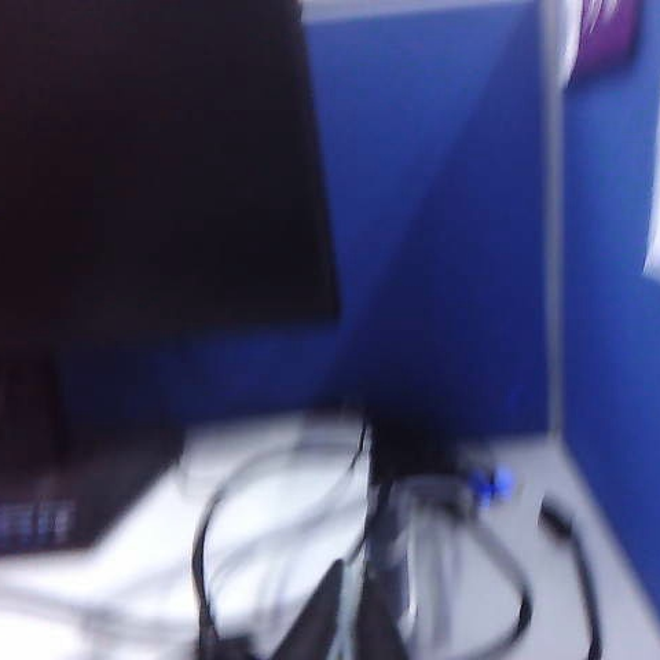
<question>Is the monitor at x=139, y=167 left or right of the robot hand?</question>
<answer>left</answer>
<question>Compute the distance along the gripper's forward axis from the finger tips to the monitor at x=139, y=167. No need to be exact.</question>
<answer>0.38 meters</answer>
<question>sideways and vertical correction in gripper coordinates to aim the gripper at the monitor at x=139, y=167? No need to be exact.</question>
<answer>left 0.19 meters / down 0.06 meters</answer>
